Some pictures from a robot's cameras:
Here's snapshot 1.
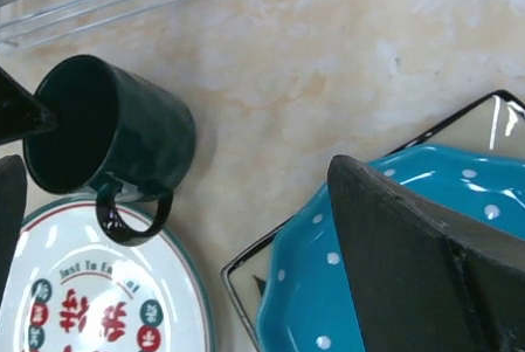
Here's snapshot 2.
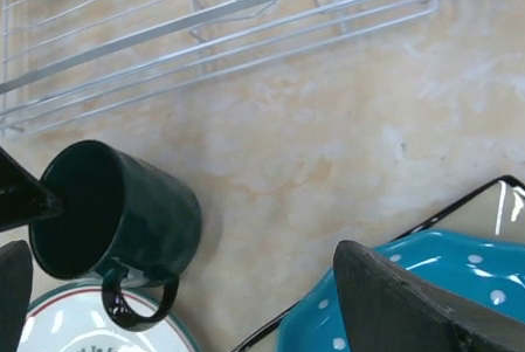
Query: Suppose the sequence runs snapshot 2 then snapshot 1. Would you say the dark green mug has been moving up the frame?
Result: Yes
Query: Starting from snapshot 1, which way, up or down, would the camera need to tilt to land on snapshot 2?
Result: Up
